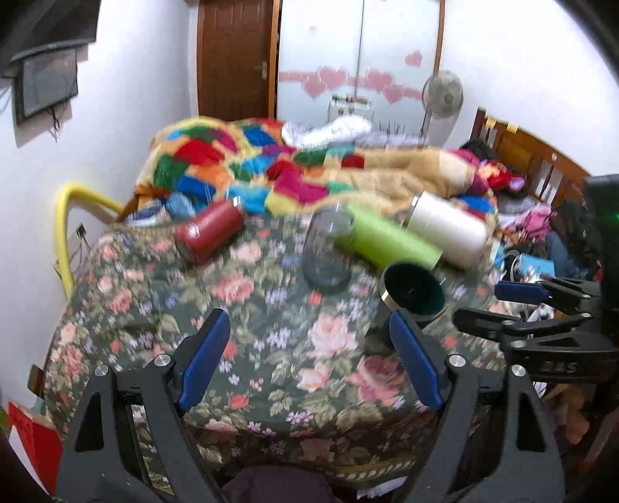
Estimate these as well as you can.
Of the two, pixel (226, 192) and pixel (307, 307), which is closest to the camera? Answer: Pixel (307, 307)
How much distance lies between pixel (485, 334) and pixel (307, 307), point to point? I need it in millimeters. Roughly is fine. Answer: 211 millimetres
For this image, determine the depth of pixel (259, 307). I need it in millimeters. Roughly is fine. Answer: 286 millimetres
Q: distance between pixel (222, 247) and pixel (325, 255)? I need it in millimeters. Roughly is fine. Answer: 173 millimetres
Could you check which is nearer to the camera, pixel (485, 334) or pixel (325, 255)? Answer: Pixel (485, 334)
